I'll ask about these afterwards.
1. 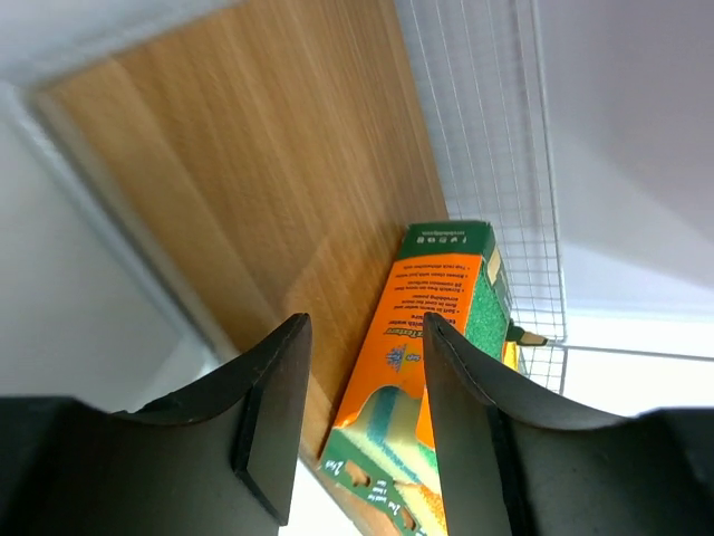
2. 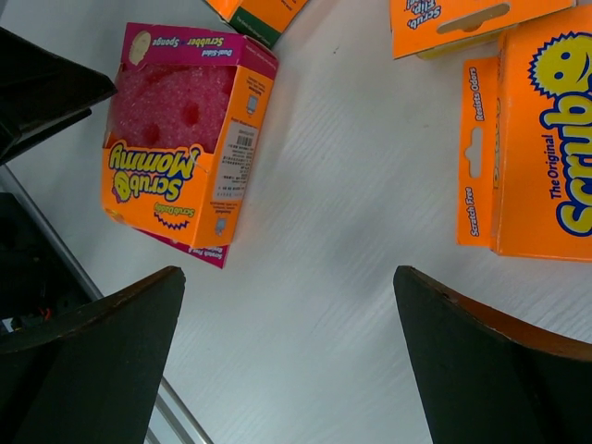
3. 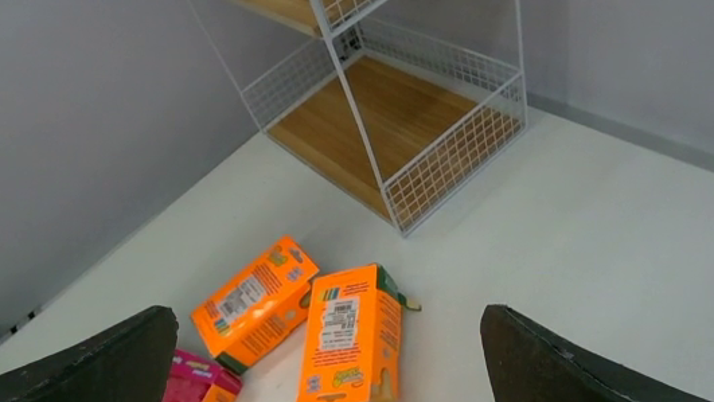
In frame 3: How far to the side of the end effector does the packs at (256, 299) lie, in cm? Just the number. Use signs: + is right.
-7.6
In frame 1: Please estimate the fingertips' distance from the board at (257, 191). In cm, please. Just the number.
5.7
